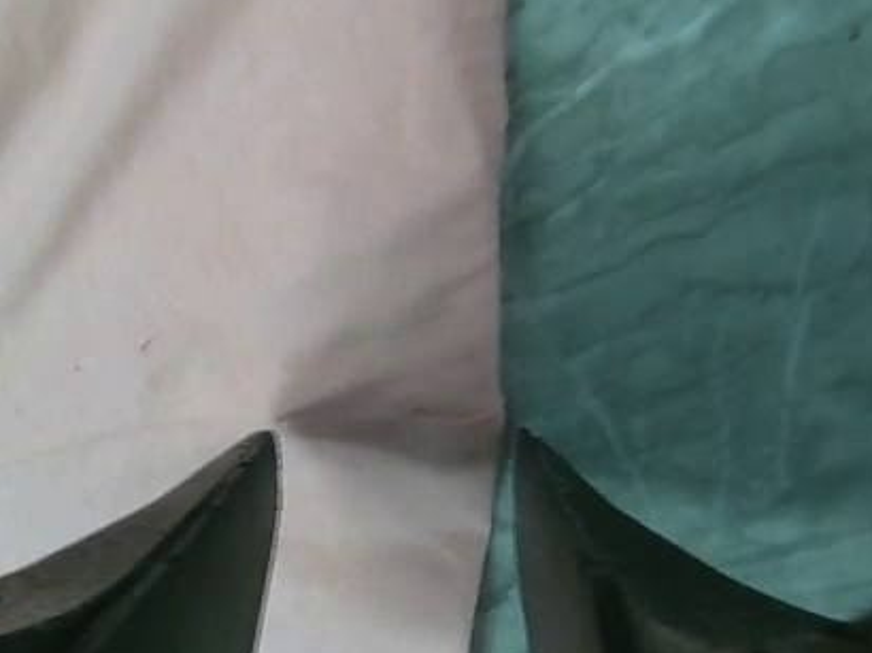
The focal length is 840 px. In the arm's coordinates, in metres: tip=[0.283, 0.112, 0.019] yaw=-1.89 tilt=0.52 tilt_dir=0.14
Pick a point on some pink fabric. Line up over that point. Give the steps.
Pink fabric: pixel (115, 139)
Where the gripper would land: (408, 431)
Gap right in the image ≈ -0.052 m
Gap up in the image ≈ 0.052 m
Image right, in the arm's axes = (cos(yaw), sin(yaw)) = (cos(-1.89), sin(-1.89)) = (-0.314, -0.949)
Image up, in the arm's axes = (-sin(yaw), cos(yaw)) = (0.949, -0.314)
Move = gap right * image right + gap up * image up = -0.052 * (-0.314, -0.949) + 0.052 * (0.949, -0.314) = (0.066, 0.033) m
Goal = tip + move = (0.283, 0.112) + (0.066, 0.033) = (0.349, 0.145) m
Distance to move = sqrt(0.066^2 + 0.033^2) = 0.074 m
Lined up to begin with (within 0.02 m)? 0.074 >= 0.02, so no
